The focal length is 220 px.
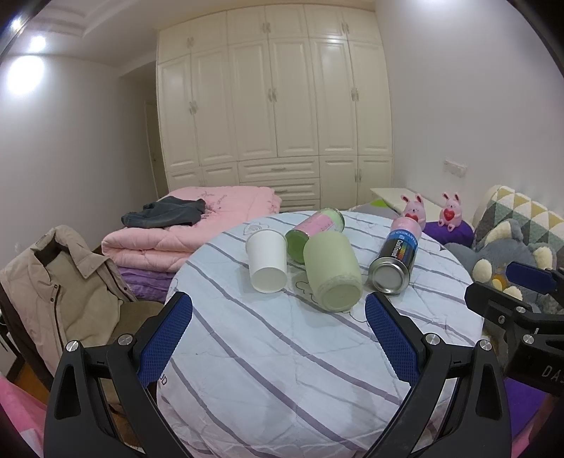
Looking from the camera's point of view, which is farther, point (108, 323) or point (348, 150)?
point (348, 150)

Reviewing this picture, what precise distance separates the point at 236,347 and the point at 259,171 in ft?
6.426

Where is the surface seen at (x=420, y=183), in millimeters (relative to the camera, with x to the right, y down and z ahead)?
(1193, -398, 1482)

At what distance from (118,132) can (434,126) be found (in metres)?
3.640

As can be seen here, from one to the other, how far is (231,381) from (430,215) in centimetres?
140.4

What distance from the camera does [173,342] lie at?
3.27 inches

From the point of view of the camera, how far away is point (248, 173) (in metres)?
2.050

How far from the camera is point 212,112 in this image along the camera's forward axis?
5.887 feet

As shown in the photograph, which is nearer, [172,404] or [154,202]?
[172,404]

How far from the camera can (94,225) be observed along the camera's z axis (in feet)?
6.399

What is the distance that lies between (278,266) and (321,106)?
1.950m

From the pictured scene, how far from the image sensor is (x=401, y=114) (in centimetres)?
155.6

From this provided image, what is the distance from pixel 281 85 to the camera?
1685mm

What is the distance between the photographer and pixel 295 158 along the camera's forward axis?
1.977 m

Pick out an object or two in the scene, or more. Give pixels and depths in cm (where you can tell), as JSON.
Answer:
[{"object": "black-and-blue CoolTowel can", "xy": [394, 262], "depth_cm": 25.7}, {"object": "striped quilt mound", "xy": [282, 352], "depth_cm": 21.0}, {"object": "chair", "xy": [137, 322]}, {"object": "pale green frosted cup", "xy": [332, 273], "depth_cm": 24.8}, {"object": "white paper cup", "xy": [267, 260], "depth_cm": 30.1}, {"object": "green-and-pink jar", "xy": [314, 228]}]

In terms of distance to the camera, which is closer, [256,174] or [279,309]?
[279,309]

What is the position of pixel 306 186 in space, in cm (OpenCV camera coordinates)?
(28.9, -44.6, 208.5)

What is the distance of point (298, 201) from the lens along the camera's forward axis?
215.0cm
